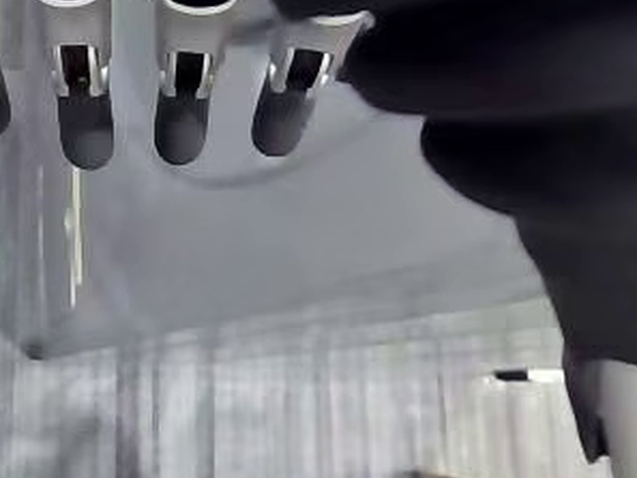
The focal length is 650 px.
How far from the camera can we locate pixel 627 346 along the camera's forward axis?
93mm

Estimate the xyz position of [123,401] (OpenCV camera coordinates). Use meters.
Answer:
(-0.182, 0.152, 0.584)

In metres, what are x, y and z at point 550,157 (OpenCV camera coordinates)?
(0.023, -0.008, 0.072)

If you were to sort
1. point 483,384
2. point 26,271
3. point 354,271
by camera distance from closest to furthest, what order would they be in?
point 354,271 < point 26,271 < point 483,384

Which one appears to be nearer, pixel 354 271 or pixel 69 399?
pixel 354 271

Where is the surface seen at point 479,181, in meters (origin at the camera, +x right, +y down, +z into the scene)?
(0.018, -0.007, 0.080)

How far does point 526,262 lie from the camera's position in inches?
7.58

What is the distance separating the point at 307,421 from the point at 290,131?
55.7 centimetres

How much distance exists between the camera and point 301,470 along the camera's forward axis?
667mm

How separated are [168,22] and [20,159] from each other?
0.501m

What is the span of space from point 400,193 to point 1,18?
0.523m

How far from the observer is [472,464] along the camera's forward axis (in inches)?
30.45

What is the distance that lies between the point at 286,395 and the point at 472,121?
24.50 inches

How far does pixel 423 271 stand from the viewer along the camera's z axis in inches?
8.43

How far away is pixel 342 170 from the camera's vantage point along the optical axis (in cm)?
24.3

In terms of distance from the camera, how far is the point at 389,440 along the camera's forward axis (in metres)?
0.724

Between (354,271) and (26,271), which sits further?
(26,271)

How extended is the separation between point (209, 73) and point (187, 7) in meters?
0.026

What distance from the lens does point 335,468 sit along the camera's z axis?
0.687 meters

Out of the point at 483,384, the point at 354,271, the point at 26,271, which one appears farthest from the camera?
the point at 483,384

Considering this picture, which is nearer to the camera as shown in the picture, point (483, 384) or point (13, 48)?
point (13, 48)

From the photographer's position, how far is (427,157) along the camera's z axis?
0.296ft

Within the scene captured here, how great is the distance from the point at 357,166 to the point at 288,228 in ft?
0.178
